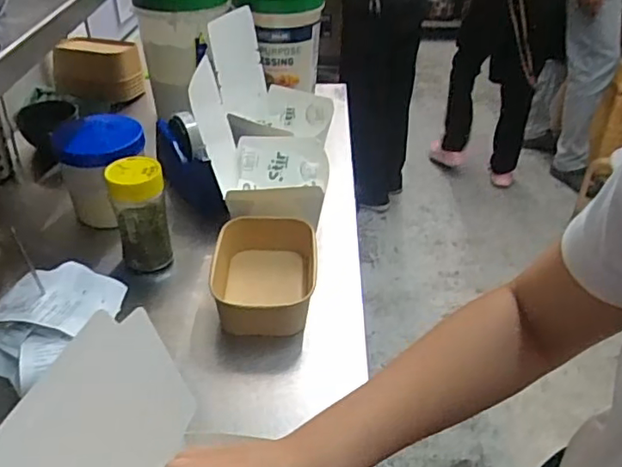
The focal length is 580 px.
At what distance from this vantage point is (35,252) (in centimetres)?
85.3

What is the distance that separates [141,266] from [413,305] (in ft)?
4.221

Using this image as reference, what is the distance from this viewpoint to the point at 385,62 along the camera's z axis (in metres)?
2.093

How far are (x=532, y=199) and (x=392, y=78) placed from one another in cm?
69.5

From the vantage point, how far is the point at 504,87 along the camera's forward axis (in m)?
2.482

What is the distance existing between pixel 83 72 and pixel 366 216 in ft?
4.369

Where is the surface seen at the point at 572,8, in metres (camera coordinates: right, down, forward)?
(0.946, -0.815, 2.101)

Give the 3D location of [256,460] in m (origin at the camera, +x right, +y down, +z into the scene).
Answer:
(-0.032, 0.135, 0.343)

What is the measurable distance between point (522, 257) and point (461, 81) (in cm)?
85.1

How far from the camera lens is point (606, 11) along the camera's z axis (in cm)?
202.2

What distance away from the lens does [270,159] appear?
85.6 cm

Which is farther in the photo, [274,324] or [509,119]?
[509,119]

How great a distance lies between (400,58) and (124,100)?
1252 mm

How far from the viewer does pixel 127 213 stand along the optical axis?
69.2 cm

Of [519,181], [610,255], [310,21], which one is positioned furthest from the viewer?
[519,181]

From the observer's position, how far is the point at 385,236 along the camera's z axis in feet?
6.985

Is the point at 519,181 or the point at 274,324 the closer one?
the point at 274,324

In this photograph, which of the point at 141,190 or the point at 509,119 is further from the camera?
the point at 509,119

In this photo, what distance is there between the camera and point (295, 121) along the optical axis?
991mm

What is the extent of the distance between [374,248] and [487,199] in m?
0.506

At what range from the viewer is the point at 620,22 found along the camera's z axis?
204.9 centimetres

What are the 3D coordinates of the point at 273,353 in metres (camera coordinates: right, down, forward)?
(-0.041, 0.131, 0.631)

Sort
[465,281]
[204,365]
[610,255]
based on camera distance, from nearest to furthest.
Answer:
1. [610,255]
2. [204,365]
3. [465,281]
